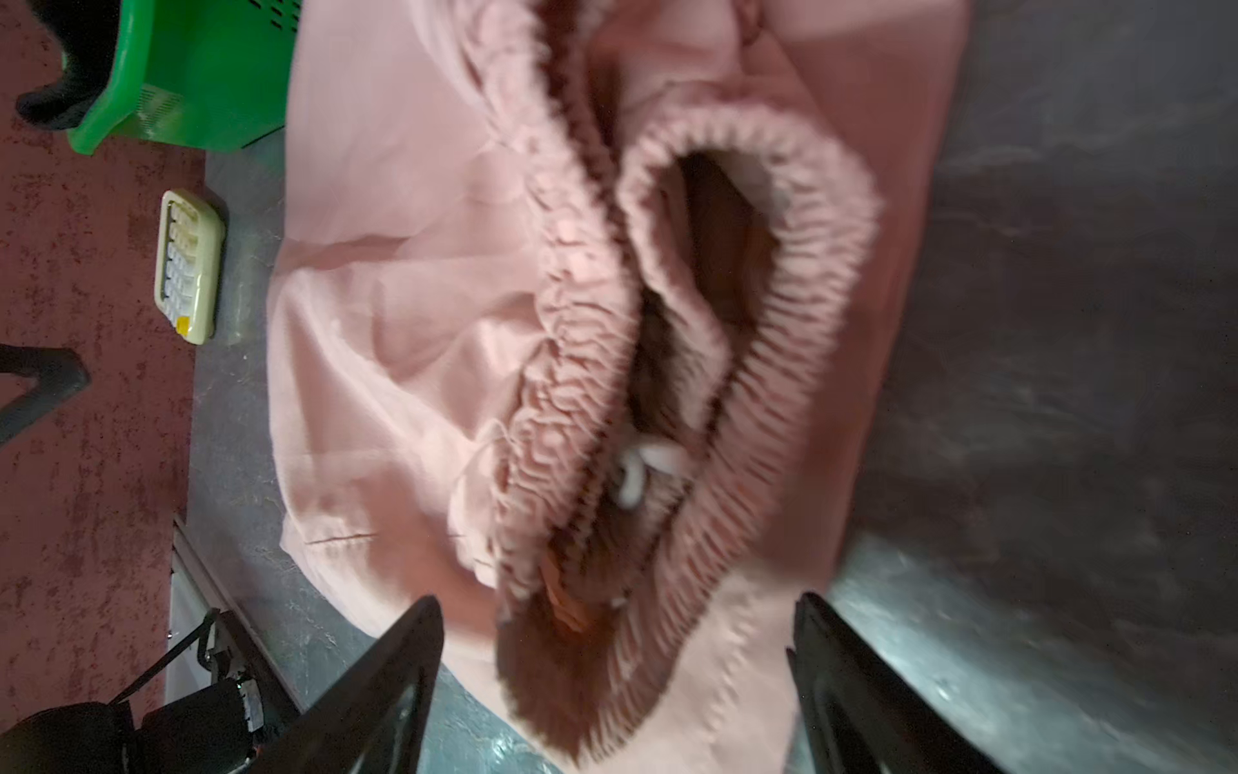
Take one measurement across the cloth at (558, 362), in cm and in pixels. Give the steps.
Real span ≈ 21.4 cm
Edges: (269, 332), (875, 396)
Apparent span = √((875 - 269)² + (396 - 332)²) = 609 px
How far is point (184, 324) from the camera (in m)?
0.43
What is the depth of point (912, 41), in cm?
11.2
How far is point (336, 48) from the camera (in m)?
0.19
